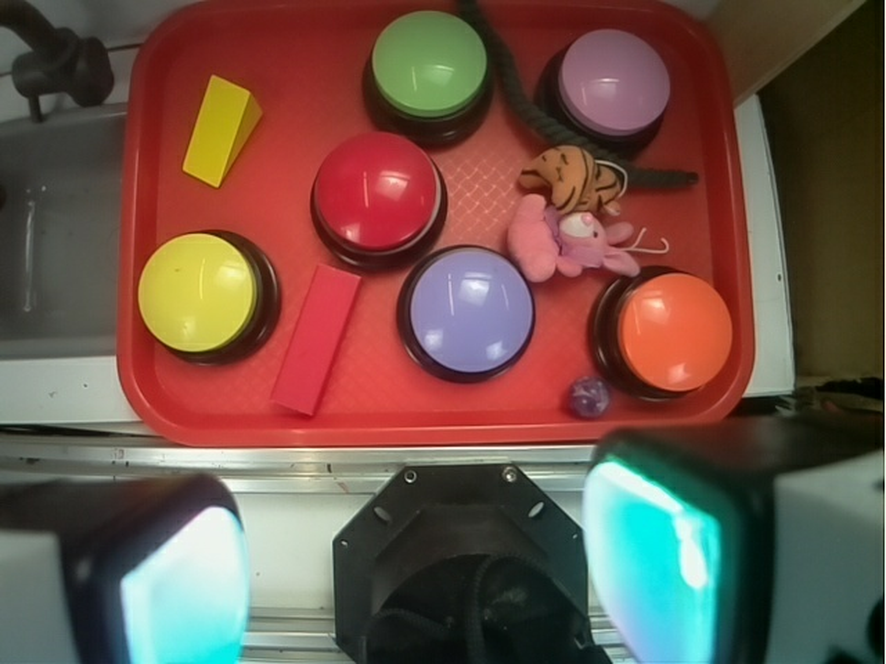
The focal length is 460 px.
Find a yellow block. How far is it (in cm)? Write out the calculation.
Position in the image: (223, 132)
Opposite edges: (197, 178), (240, 87)
Size in the image = √((240 − 197)² + (178 − 87)²) = 101 px
True size ≈ 6.5 cm
Depth = focal length × true size ÷ size in the image = 460 × 6.5 ÷ 101 = 29.6 cm
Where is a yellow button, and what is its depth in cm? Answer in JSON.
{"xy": [201, 293], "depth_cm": 26.5}
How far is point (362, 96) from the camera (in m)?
0.302
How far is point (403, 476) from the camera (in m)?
0.270
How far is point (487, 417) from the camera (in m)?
0.288
